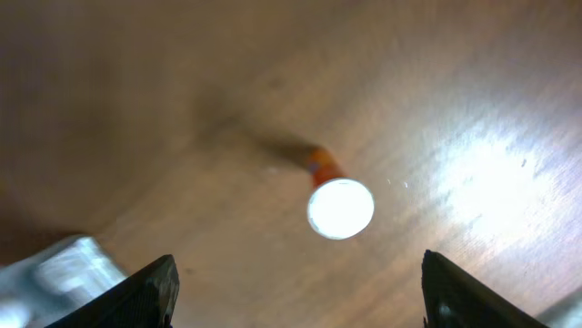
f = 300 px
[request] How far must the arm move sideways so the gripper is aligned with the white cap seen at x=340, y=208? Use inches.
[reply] Roughly 1.1 inches right.
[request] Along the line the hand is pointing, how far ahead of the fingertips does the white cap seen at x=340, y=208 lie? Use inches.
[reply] Roughly 2.6 inches.
